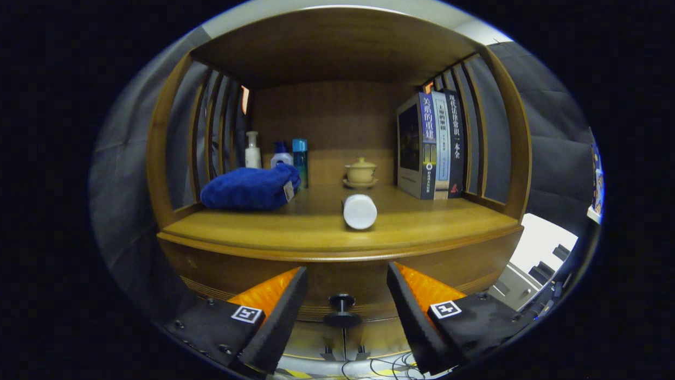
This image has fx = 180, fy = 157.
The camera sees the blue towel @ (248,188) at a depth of 27.3 centimetres.
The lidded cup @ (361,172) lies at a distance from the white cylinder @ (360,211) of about 23.8 centimetres.
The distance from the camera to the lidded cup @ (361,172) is 42.0 centimetres.
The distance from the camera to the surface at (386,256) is 15.4 centimetres.
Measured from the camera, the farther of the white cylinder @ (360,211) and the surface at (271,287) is the white cylinder @ (360,211).
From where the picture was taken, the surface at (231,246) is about 16.6 centimetres away.
